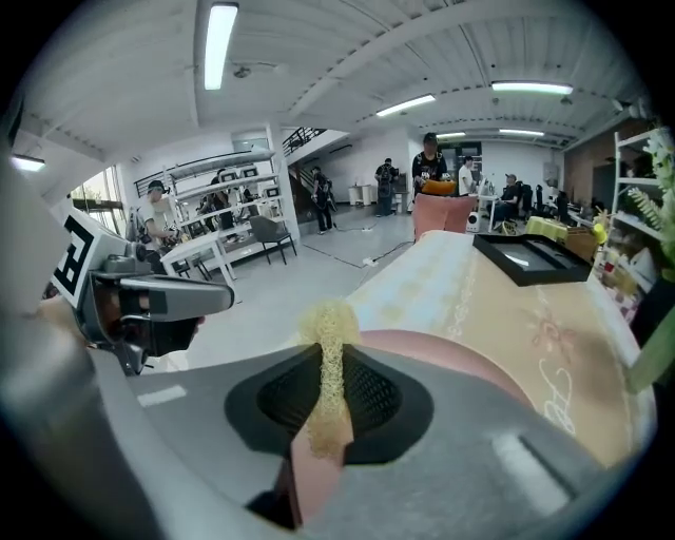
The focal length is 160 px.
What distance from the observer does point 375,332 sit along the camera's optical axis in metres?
0.161

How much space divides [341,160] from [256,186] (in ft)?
11.661

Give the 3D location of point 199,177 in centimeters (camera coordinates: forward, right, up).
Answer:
(276.4, -312.1, 201.5)

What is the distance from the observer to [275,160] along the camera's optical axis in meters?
2.834

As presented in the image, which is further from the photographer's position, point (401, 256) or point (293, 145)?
point (293, 145)

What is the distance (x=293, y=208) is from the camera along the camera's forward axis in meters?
3.309

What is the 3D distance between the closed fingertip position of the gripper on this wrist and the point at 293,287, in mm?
1780

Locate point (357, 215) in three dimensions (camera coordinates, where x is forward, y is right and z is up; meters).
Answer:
(4.565, 0.677, 1.439)

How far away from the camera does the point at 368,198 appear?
522.8 cm

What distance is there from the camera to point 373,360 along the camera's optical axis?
80 mm

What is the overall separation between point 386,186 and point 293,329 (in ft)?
14.578

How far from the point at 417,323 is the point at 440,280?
13.0 cm

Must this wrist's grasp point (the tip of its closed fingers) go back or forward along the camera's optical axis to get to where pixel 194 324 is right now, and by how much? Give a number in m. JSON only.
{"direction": "forward", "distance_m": 0.031}

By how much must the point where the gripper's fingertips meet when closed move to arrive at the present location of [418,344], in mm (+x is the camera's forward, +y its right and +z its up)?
(40, 96, -32)

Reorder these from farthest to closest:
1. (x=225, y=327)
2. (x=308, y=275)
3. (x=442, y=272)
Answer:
(x=308, y=275) > (x=225, y=327) > (x=442, y=272)

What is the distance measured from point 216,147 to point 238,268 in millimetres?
3214

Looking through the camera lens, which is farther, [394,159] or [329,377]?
[394,159]

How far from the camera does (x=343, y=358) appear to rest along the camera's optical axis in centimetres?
9.6

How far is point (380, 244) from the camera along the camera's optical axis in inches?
105.40

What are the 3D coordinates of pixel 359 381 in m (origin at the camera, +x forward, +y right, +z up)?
(0.082, 0.015, -0.070)

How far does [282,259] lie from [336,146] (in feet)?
15.426

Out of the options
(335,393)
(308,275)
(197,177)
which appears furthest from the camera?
(197,177)

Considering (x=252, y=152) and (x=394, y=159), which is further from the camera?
(x=394, y=159)

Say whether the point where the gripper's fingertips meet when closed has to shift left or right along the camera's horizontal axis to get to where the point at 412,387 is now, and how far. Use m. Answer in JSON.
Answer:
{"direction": "right", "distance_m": 0.039}

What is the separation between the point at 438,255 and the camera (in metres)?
0.363

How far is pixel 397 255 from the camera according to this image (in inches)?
86.82

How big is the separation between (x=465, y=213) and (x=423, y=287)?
162.3 cm
